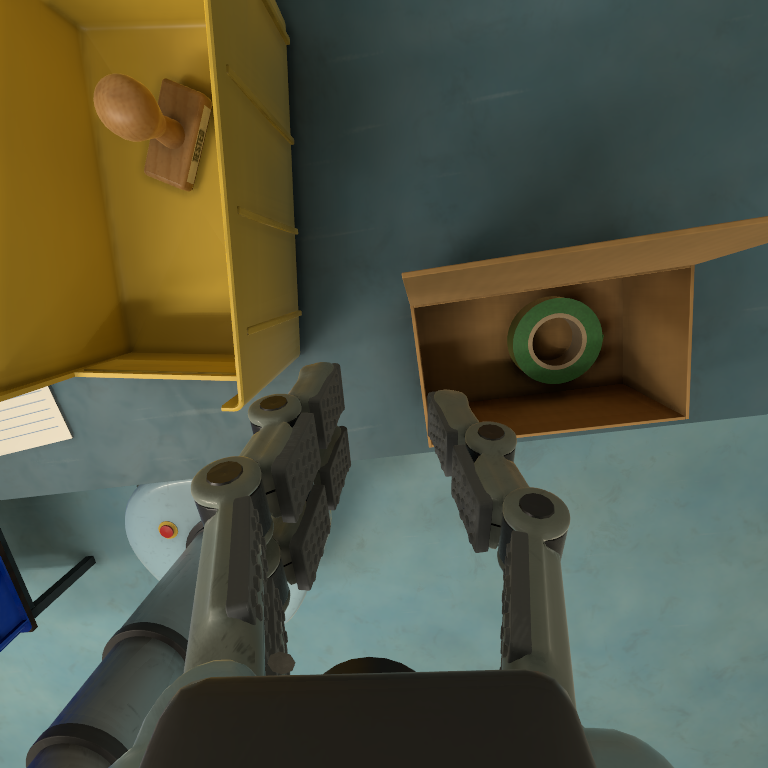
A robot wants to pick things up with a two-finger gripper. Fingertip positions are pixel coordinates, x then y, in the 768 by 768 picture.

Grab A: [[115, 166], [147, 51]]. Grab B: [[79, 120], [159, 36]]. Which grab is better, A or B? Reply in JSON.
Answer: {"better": "A", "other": "slips"}

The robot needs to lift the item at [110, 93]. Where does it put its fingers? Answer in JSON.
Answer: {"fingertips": [[88, 96], [205, 141]]}

